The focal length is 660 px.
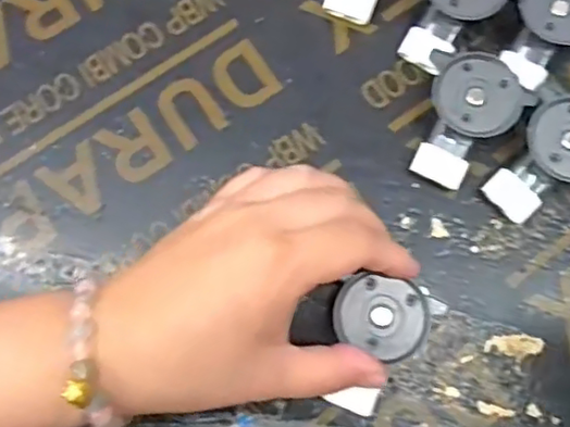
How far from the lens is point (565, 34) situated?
33.4 cm

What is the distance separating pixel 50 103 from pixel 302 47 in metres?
0.142

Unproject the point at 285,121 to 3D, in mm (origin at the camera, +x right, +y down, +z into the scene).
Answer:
(0, -51, 354)

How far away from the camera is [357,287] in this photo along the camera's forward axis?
1.024ft

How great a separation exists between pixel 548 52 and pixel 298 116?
13.7cm

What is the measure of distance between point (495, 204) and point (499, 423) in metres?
0.107

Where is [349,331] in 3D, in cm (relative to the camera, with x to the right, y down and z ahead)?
(3.0, 5.3, 30.8)

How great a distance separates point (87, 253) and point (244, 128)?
104 mm

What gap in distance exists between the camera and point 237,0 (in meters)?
0.365

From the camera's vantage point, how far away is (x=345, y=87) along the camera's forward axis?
1.176 ft

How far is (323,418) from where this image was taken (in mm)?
327

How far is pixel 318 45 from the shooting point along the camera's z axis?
362mm

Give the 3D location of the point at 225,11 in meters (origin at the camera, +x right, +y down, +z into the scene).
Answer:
(-0.033, -0.115, 0.364)

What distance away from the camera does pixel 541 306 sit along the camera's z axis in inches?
13.17

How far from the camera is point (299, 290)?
0.266 m

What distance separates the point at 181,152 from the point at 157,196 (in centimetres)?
2.7

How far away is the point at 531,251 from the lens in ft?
1.119
